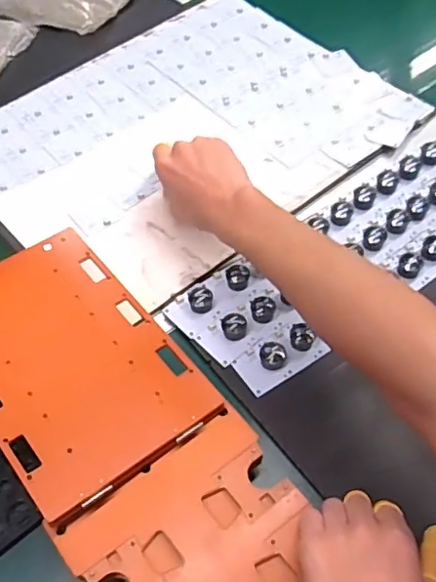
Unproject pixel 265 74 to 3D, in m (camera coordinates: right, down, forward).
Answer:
(0.057, -0.266, 0.747)

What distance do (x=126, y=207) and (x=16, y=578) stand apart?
1.255 feet

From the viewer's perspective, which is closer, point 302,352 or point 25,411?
point 25,411

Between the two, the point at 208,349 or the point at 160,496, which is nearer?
the point at 160,496

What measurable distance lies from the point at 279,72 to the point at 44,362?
49.8cm

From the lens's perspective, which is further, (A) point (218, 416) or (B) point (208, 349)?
(B) point (208, 349)

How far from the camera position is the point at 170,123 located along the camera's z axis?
2.281 feet

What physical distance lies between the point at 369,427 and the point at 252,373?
12.9 cm

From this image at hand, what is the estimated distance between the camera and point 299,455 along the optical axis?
56.2cm

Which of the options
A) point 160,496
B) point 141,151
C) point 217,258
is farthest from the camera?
point 141,151

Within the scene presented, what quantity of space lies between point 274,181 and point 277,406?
0.246 metres

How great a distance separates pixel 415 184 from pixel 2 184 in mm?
450

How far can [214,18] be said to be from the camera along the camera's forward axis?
822mm

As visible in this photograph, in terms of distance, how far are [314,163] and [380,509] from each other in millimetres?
396

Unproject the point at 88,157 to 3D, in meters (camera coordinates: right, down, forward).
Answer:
(-0.151, -0.151, 0.660)

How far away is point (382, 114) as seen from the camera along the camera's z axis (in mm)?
698

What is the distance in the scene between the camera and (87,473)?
0.387 m

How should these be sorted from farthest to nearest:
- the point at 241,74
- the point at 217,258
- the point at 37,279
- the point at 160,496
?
the point at 241,74, the point at 217,258, the point at 37,279, the point at 160,496

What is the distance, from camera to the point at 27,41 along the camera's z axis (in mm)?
793

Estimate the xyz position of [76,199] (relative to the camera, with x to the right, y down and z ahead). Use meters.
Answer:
(-0.157, -0.098, 0.622)

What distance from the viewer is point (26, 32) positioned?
2.614 ft

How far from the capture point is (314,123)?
0.692 meters

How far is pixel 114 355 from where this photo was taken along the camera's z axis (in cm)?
44.9
